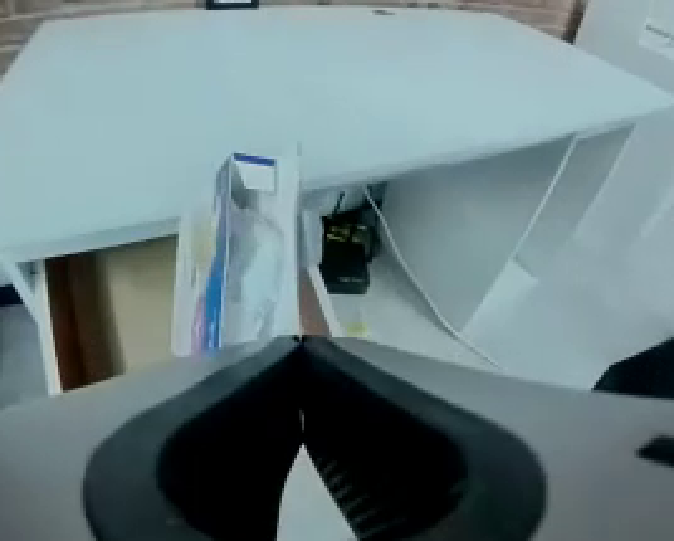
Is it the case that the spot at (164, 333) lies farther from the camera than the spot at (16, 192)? Yes.
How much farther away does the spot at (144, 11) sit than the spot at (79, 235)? It's 33.8 centimetres farther away.
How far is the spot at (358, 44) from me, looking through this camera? Depth: 55.1 centimetres.
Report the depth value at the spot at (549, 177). The camera is 68.2 centimetres from the spot at (549, 177).
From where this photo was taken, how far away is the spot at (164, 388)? I'd estimate 8.3 centimetres.
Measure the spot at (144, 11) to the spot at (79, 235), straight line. About 62.1 centimetres, straight-line.
